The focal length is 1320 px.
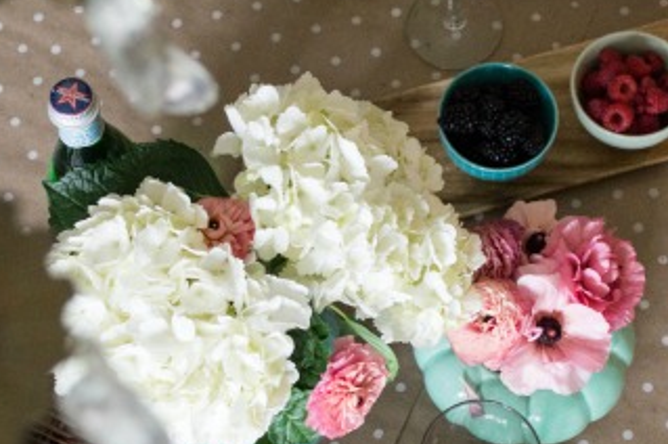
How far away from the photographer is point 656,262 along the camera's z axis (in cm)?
115

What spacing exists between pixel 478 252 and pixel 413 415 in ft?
0.76

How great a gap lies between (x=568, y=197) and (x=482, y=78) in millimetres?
134

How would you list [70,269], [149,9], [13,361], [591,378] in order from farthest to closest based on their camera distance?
[591,378] → [70,269] → [13,361] → [149,9]

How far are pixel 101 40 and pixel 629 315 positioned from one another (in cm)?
82

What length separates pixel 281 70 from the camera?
1.24m

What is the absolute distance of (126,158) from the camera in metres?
0.94

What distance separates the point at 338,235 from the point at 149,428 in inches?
21.3

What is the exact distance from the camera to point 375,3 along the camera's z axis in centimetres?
126

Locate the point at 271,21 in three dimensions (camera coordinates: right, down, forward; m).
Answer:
(-0.06, -0.19, 1.26)

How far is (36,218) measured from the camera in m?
1.19

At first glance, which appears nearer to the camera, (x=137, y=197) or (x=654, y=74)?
(x=137, y=197)

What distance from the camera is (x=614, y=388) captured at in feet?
3.52

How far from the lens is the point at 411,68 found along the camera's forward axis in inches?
48.5

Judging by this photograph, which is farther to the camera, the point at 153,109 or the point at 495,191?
the point at 495,191

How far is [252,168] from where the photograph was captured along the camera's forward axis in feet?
2.84

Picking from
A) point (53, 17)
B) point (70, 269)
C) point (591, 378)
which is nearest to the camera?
point (70, 269)

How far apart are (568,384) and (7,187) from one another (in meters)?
0.53

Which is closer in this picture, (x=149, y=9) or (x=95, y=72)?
(x=149, y=9)

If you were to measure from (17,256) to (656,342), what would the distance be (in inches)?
32.9

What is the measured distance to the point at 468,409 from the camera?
1017 millimetres

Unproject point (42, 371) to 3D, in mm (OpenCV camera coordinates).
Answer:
(-79, 41, 359)

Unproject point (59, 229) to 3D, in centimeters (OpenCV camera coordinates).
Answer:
(-20, 1, 95)
